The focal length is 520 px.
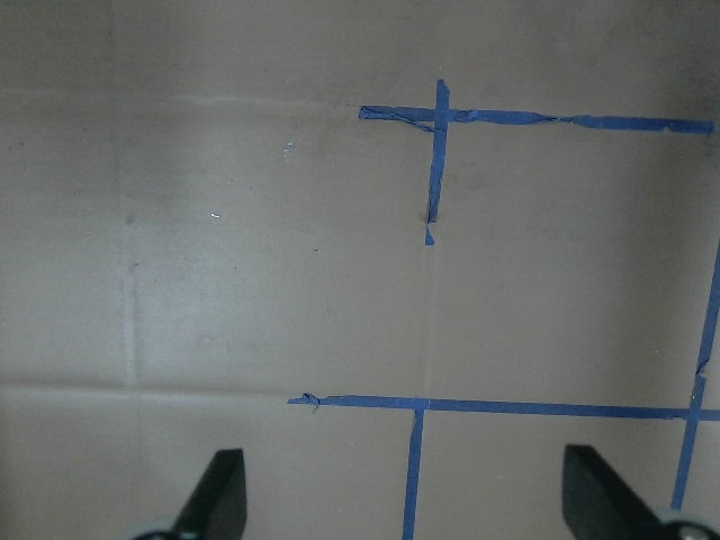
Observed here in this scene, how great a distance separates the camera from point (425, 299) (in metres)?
0.44

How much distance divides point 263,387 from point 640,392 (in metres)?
0.33

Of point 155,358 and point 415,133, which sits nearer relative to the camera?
point 415,133

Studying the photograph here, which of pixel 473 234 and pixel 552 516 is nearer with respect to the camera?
pixel 473 234

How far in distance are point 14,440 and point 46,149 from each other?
259mm

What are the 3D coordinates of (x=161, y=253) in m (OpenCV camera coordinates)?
(-0.164, -0.013, 0.428)

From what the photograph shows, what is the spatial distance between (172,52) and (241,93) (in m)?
0.06

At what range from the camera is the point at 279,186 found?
16.43 inches

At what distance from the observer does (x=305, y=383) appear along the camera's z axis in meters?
0.45

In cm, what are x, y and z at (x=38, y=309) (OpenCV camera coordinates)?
(-27.1, 3.3, 43.7)

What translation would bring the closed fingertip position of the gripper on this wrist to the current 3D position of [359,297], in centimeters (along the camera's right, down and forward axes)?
(-1.4, -3.5, 27.5)

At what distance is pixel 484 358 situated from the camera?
1.463 feet

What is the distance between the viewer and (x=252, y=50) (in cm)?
39.7

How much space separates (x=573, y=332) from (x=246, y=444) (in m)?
0.30

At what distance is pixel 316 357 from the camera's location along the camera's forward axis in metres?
0.45

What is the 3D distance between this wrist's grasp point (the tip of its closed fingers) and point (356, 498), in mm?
346

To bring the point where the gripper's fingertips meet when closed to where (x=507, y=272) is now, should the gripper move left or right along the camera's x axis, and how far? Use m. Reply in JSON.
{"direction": "right", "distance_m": 0.108}

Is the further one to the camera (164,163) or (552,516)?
(552,516)

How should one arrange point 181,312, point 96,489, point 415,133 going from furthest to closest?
point 96,489
point 181,312
point 415,133

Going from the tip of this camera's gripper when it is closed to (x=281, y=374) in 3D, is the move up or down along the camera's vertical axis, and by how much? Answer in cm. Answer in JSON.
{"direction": "down", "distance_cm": 3.2}

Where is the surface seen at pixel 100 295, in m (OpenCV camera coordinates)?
(-0.217, 0.021, 0.435)

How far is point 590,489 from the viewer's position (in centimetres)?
12.8

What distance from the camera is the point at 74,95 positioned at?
1.321ft

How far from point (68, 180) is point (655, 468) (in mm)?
558

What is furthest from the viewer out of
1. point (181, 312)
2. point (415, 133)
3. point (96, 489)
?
point (96, 489)

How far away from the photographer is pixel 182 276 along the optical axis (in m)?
0.43

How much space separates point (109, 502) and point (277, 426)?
0.17m
